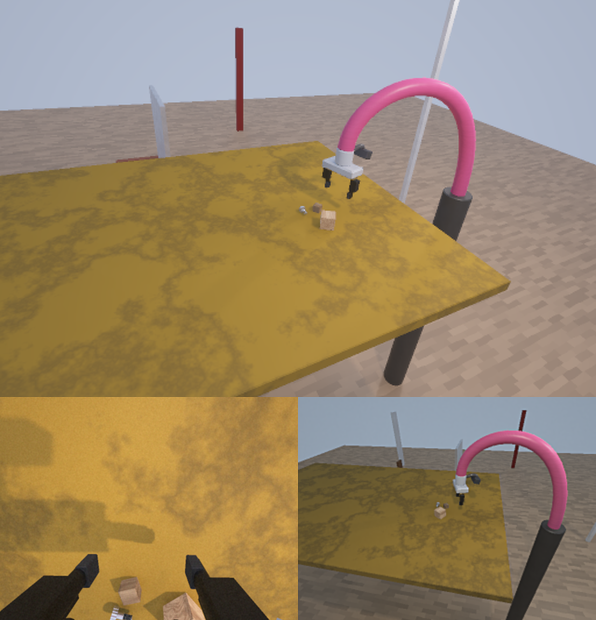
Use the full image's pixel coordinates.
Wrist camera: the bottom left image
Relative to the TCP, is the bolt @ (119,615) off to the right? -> nope
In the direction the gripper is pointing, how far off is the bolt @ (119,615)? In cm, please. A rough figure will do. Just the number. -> 4
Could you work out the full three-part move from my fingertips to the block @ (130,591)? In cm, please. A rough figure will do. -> 2 to the left, then 5 down, then 3 forward
